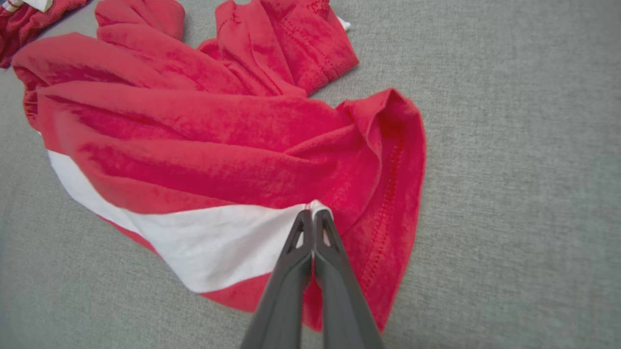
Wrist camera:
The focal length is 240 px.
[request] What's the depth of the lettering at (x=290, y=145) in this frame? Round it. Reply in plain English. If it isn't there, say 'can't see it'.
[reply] can't see it
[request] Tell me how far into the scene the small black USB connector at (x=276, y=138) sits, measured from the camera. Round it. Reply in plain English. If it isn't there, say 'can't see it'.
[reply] can't see it
[request] The garment at (x=217, y=145) closer than 0.06m to the lens? (yes/no)
If it isn't there, say 'can't see it'.
[reply] No
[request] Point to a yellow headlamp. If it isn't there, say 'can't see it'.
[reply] can't see it
